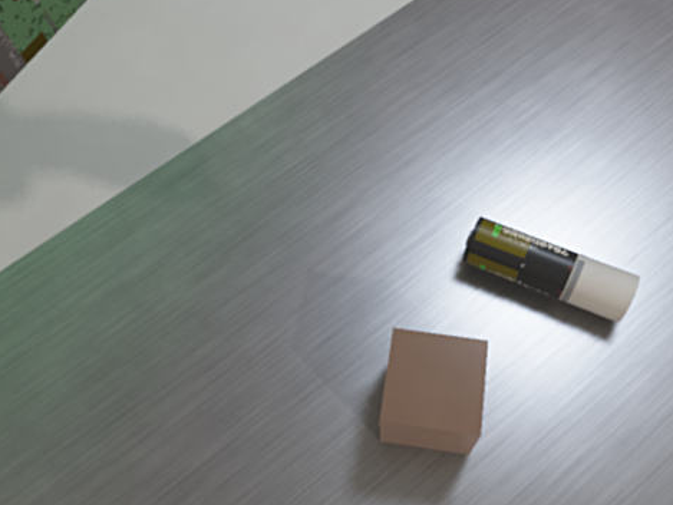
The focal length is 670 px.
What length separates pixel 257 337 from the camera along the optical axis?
0.945 ft

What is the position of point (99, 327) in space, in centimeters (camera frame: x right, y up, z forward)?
(-10.4, -3.3, 29.5)

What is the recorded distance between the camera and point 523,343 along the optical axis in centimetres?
27.9

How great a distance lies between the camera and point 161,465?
0.871 feet

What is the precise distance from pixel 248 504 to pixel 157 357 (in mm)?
75

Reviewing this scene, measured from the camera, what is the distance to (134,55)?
1.209ft

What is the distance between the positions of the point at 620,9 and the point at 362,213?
18.3cm

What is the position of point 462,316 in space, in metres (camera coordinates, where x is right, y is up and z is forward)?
(0.055, -0.028, 0.286)

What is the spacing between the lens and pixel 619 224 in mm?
301

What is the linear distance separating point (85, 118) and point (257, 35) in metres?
0.100

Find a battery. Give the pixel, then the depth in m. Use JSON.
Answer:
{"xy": [551, 268], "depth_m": 0.272}

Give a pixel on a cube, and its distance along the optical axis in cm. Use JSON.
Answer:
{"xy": [434, 390], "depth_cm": 23.6}

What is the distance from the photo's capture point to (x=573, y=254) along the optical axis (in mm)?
274

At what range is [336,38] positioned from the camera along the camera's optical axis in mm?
365

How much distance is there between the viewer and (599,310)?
0.889 ft
